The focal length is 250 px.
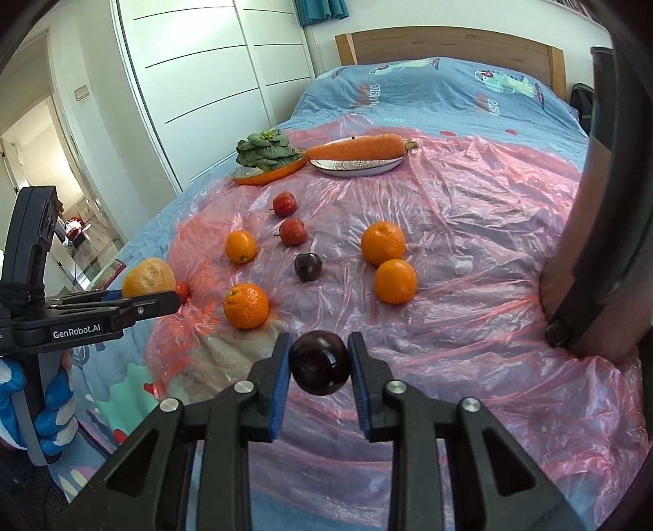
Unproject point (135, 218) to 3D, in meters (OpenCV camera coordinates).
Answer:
(-1.131, -0.344, 1.225)

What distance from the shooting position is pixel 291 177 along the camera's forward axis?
44.2cm

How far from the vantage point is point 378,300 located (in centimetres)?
21.4

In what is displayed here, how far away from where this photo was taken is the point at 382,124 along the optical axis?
612mm

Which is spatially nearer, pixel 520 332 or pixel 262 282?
pixel 520 332

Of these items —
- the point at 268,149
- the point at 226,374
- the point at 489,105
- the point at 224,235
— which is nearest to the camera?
the point at 226,374

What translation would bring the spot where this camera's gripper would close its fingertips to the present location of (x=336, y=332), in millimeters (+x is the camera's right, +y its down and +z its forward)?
(13, 10, 71)

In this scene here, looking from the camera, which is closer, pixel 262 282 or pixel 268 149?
pixel 262 282

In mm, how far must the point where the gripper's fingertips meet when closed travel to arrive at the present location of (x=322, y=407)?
61

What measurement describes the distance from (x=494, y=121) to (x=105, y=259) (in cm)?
340.7

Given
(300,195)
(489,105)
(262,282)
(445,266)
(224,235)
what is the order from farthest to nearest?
(489,105) → (300,195) → (224,235) → (262,282) → (445,266)

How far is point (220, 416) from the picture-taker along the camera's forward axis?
0.06 metres

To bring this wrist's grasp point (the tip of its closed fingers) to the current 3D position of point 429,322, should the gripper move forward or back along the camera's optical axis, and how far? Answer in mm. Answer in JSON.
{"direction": "forward", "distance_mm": 55}

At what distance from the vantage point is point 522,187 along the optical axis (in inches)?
10.15

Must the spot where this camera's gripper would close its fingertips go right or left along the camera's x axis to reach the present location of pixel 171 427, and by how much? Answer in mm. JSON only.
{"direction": "left", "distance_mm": 45}

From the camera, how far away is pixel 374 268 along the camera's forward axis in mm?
243

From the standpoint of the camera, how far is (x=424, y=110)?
0.72 metres

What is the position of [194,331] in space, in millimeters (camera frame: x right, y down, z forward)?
(-129, 59, 233)

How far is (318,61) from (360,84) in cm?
90.5

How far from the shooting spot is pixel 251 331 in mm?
225

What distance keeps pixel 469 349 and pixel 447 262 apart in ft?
0.30

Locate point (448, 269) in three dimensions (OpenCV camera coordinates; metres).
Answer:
(0.120, -0.004, 0.212)

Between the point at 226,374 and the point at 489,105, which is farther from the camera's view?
the point at 489,105

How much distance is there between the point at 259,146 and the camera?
45.9 centimetres

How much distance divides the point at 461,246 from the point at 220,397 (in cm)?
24.3

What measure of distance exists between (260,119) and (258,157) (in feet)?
3.26

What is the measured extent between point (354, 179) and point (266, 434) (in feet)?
1.25
